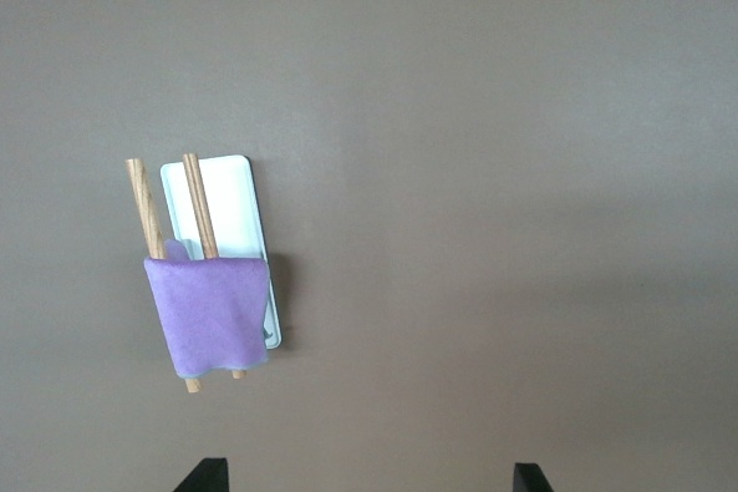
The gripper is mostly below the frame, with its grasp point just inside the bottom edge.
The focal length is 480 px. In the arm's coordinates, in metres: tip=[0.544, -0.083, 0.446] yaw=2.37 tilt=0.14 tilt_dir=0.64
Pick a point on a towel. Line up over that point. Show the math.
Towel: pixel (212, 302)
Spot straight below the gripper: (401, 273)
Gap right in the picture ~ -0.191 m
Gap up in the picture ~ -0.006 m
Picture right, in the arm's axes = (cos(yaw), sin(yaw)) = (cos(2.37), sin(2.37)) = (-0.717, 0.697)
Picture up, in the arm's axes = (-sin(yaw), cos(yaw)) = (-0.697, -0.717)
Move = gap right * picture right + gap up * picture up = -0.191 * (-0.717, 0.697) + (-0.006) * (-0.697, -0.717) = (0.141, -0.129) m
Target = tip + move = (0.544, -0.083) + (0.141, -0.129) = (0.685, -0.212) m
Length of the move = sqrt(0.141**2 + (-0.129)**2) = 0.191 m
Lined up before the move (within 0.02 m)? 0.191 >= 0.02, so no
